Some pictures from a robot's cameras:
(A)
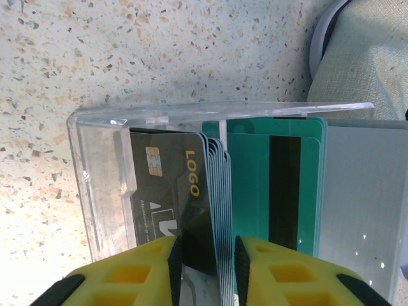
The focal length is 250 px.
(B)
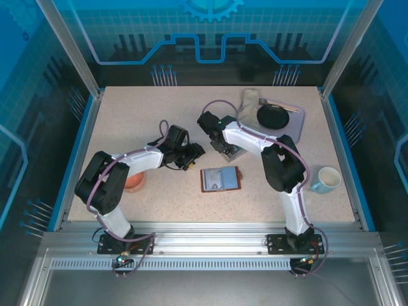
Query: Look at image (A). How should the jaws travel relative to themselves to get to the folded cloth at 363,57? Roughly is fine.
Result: right: 8 centimetres, up: 6 centimetres and forward: 7 centimetres
